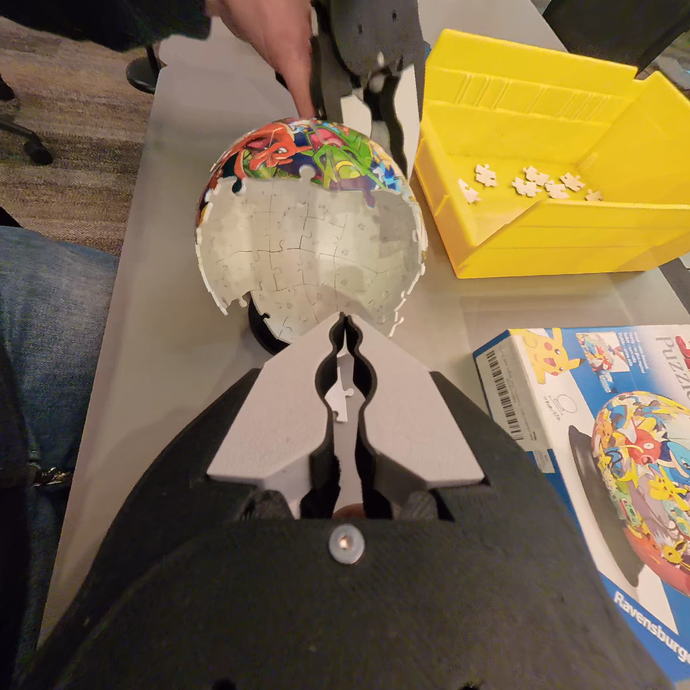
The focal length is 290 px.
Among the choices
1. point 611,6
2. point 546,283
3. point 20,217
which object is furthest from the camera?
point 20,217

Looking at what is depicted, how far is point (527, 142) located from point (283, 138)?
39.7 centimetres

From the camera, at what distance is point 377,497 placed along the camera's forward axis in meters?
0.191

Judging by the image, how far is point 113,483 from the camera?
167mm

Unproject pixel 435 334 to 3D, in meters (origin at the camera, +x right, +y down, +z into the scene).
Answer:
(0.079, -0.009, 0.253)

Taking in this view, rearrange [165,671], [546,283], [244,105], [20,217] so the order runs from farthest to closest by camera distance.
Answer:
[20,217], [244,105], [546,283], [165,671]

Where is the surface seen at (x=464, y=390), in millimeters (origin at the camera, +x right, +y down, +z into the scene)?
(98, 37, 236)

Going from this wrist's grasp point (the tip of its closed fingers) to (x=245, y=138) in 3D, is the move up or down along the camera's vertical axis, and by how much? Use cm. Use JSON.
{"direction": "up", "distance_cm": 7.5}

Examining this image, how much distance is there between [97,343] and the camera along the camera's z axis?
0.231 meters

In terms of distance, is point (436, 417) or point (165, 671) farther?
point (436, 417)

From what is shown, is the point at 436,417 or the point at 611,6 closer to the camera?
the point at 436,417

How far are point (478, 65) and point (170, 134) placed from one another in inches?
12.33

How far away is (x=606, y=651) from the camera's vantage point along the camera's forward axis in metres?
0.039

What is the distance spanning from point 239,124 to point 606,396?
0.417 m

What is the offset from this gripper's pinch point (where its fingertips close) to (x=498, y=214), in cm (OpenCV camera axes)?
(17.5, -13.4, 17.8)

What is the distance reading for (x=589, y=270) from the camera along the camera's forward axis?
0.313 m

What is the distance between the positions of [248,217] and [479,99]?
334 mm

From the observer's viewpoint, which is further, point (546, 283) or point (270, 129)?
point (546, 283)

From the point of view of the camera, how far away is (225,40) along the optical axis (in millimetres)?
370

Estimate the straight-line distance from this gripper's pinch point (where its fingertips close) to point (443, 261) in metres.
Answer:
0.182

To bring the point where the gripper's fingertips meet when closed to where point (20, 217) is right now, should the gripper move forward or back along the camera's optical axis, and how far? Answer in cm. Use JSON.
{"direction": "forward", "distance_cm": 79.7}

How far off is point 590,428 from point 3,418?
36.8 centimetres

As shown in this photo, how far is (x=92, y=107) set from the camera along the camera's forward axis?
1.199 metres

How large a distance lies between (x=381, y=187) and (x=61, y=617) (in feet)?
0.832

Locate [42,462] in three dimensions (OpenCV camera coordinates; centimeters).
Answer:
(-22.1, 8.6, 21.2)

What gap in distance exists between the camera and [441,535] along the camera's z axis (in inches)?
2.00

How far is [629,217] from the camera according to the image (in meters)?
0.219
